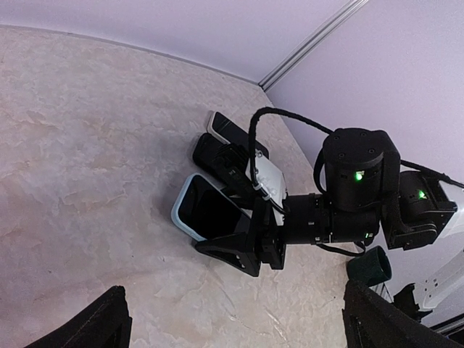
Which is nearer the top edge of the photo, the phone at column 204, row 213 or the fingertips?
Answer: the phone at column 204, row 213
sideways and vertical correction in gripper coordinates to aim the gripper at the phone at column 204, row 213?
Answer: left by 3.4 centimetres / down by 8.5 centimetres
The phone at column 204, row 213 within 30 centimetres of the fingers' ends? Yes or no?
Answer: yes
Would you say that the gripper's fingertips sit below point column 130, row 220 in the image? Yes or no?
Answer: yes
